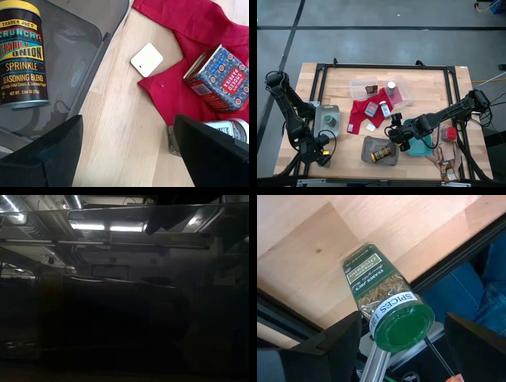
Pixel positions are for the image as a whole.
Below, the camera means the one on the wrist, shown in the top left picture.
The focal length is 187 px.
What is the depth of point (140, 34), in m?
0.292
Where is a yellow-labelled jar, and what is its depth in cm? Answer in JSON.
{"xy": [20, 53], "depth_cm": 18.6}
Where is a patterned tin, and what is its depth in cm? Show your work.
Position in the image: (221, 77)
Edges: (198, 59), (247, 104)
Size in pixels = sqrt((247 - 198)^2 + (104 - 59)^2) = 67 px
Physical size ≈ 8.9 cm
Depth = focal length * physical size / size in pixels = 187 * 8.9 / 67 = 24.8 cm
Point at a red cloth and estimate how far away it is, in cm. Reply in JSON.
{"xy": [197, 27], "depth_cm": 30.3}
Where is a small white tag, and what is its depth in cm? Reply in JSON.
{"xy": [146, 59], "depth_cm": 28.4}
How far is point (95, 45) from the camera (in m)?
0.268
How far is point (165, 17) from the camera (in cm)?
30.3
